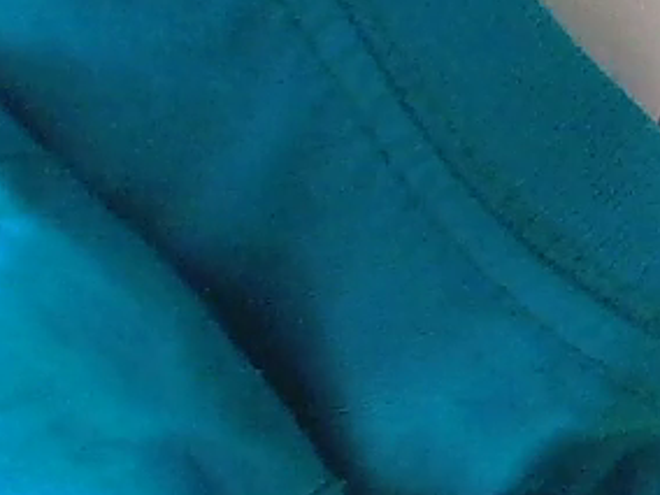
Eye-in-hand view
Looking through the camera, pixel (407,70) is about 9.0 cm away.
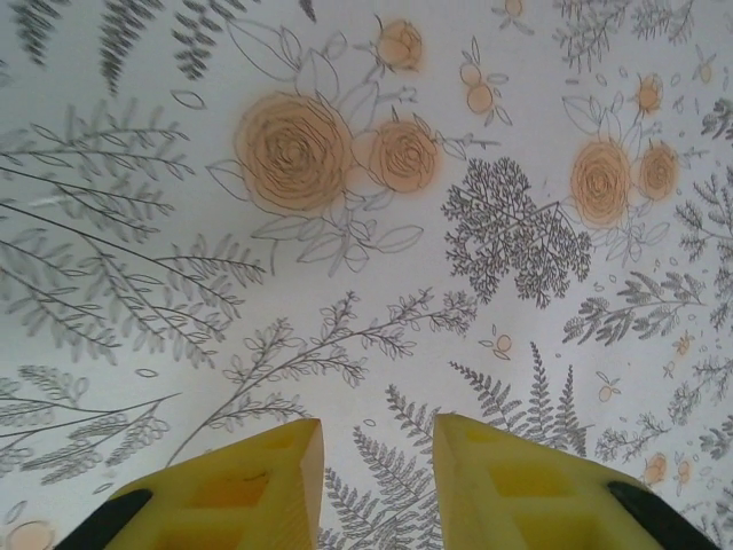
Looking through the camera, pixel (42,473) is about 12.7 cm away.
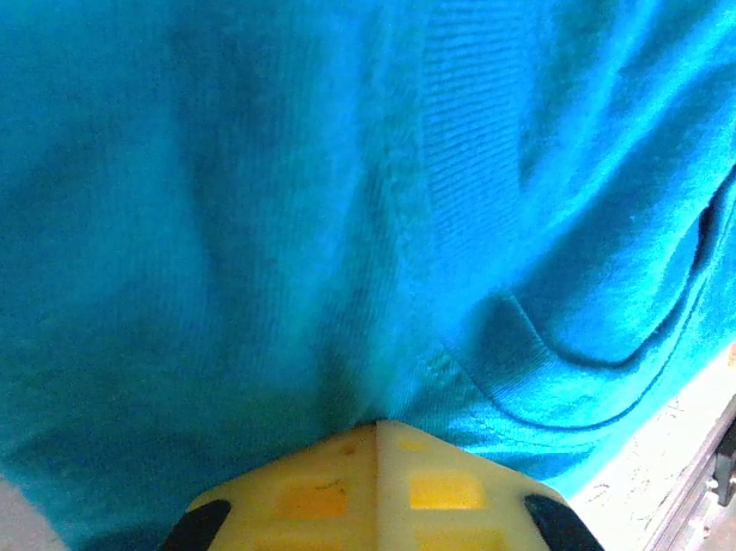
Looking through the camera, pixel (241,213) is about 6.9 cm away.
